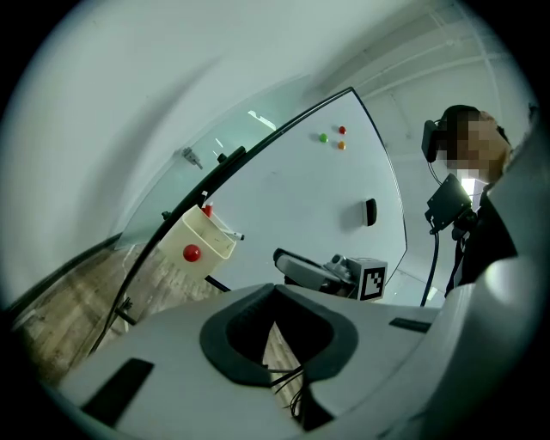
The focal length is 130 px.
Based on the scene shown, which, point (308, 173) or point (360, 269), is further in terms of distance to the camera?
point (308, 173)

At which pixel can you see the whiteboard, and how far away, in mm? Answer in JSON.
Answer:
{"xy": [301, 198], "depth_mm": 357}

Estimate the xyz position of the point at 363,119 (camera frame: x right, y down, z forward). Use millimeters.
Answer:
(354, -396, 371)

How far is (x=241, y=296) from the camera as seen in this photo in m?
0.079

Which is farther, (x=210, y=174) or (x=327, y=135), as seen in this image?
(x=327, y=135)

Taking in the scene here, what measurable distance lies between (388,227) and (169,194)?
4.226 feet

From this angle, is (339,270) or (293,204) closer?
(339,270)

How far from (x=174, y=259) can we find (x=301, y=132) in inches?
16.73

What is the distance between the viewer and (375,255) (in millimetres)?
538

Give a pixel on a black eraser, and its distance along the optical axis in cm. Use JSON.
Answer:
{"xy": [369, 211], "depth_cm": 42.5}

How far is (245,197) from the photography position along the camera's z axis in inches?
12.34

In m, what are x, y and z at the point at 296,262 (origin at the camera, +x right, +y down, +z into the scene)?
(0.035, 0.064, 0.187)

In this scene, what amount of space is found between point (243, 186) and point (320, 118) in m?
0.315

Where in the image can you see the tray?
(204, 235)

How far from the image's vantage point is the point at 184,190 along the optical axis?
742mm

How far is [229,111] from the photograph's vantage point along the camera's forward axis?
2.276ft

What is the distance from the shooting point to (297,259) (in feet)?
0.660

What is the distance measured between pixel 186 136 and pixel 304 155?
2.273ft

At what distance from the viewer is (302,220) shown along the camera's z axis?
1.220 feet

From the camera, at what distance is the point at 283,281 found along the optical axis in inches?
15.57
